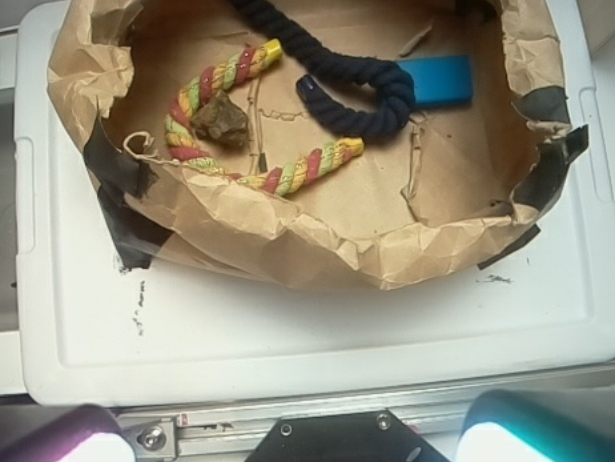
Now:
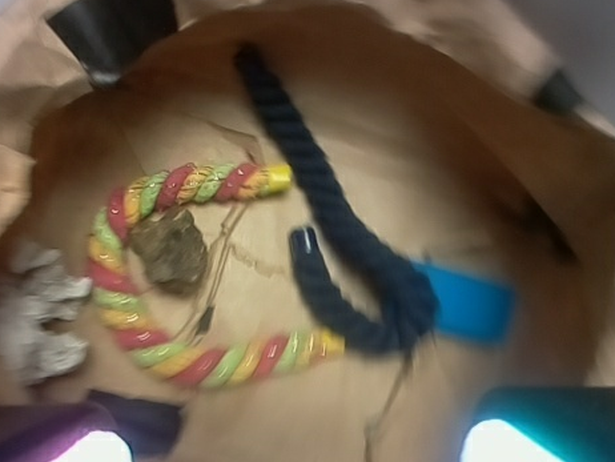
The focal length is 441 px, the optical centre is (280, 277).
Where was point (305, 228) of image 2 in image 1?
[304, 76]
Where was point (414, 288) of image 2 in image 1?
[389, 71]
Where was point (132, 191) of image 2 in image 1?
[181, 94]
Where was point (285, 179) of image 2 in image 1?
[277, 48]
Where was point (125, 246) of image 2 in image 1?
[191, 131]
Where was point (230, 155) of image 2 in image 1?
[235, 51]
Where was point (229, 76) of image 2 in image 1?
[213, 0]
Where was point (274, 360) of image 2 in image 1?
[317, 164]
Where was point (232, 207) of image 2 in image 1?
[250, 85]
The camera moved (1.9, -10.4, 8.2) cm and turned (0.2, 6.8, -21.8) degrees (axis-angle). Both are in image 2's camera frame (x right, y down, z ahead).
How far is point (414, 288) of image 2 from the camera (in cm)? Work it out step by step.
Match in image 1: (389, 71)
Lens distortion: small
Corrected for the turn = (389, 71) rotated by (-0.2, -6.8, 21.8) degrees = (401, 123)
Shift in y = 123 - 288 = -165 px
Pixels from centre = 123 - 277 = -154 px
Depth = (focal length × move down - pixels from centre × move ahead) / shift = (441 × (-10.4) - (-154) × 8.2) / (-165) = (-4586.4 - (-1262.8)) / (-165) = -3323.6 / (-165) = 20.1 cm
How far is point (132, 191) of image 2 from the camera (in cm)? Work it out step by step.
Match in image 1: (181, 94)
Lens distortion: small
Corrected for the turn = (181, 94) rotated by (-0.2, -6.8, 21.8) degrees = (204, 57)
Shift in y = 57 - 191 = -134 px
Pixels from centre = 57 - 277 = -220 px
Depth = (focal length × move down - pixels from centre × move ahead) / shift = (441 × (-10.4) - (-220) × 8.2) / (-134) = (-4586.4 - (-1804)) / (-134) = -2782.4 / (-134) = 20.8 cm
